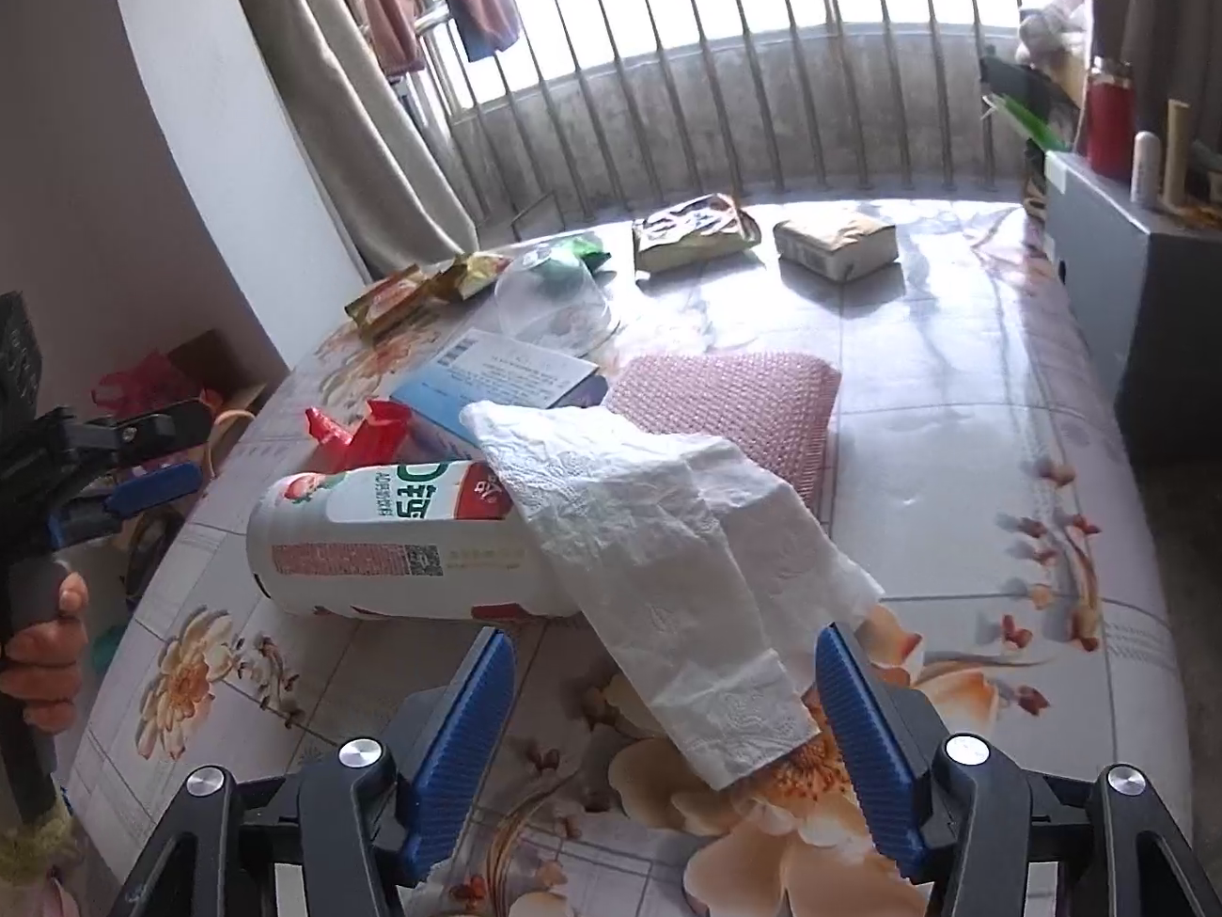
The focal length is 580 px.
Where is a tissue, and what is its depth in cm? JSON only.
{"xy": [698, 566], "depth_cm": 16.0}
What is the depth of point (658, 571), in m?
0.16
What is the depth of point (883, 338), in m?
0.27
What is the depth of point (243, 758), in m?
0.19
